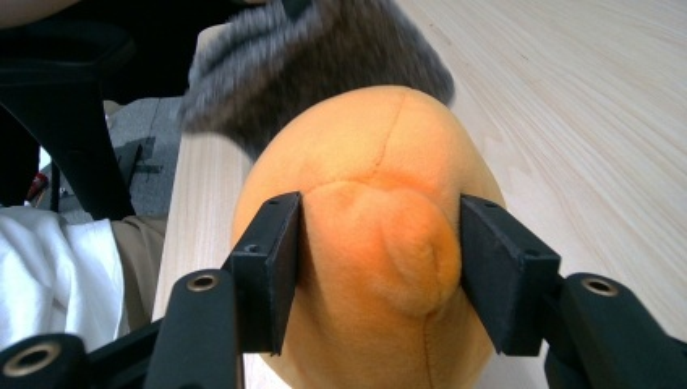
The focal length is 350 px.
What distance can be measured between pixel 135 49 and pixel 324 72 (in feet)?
0.97

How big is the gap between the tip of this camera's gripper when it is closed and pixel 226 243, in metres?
0.15

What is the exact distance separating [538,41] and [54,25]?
1.654 feet

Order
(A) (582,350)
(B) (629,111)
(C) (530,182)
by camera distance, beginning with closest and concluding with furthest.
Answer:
(A) (582,350) → (C) (530,182) → (B) (629,111)

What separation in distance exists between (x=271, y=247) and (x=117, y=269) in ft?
1.01

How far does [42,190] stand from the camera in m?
1.24

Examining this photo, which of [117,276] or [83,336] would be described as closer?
[83,336]

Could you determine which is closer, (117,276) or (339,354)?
(339,354)

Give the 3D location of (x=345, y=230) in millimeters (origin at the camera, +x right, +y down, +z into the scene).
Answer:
(1, 8, 80)

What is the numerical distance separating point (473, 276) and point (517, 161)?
207 millimetres

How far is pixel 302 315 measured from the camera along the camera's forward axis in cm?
8.8

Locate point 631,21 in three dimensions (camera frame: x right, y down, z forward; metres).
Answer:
(0.319, -0.192, 0.388)

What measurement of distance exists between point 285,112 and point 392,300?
0.14 m

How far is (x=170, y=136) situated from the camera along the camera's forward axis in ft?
4.67

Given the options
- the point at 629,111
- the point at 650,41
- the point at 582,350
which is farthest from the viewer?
the point at 650,41

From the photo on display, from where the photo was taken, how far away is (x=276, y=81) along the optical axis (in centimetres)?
18.3

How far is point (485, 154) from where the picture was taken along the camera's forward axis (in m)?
0.27

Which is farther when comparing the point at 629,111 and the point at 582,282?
the point at 629,111

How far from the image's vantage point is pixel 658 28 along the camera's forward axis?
37.4 cm

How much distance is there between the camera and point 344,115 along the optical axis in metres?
0.10

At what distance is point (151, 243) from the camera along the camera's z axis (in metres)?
0.33

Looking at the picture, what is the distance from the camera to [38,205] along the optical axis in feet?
3.90

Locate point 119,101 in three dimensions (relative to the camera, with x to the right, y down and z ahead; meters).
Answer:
(-0.829, -0.345, 1.292)

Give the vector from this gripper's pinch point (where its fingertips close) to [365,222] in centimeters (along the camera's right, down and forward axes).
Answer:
(-0.4, 0.0, -3.3)

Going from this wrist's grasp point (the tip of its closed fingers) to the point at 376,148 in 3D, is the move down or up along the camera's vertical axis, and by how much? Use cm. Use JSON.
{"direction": "up", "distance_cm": 1.8}

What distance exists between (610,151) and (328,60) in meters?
0.22

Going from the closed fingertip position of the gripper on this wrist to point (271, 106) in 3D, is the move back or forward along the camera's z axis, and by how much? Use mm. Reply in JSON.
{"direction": "forward", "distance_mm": 78}
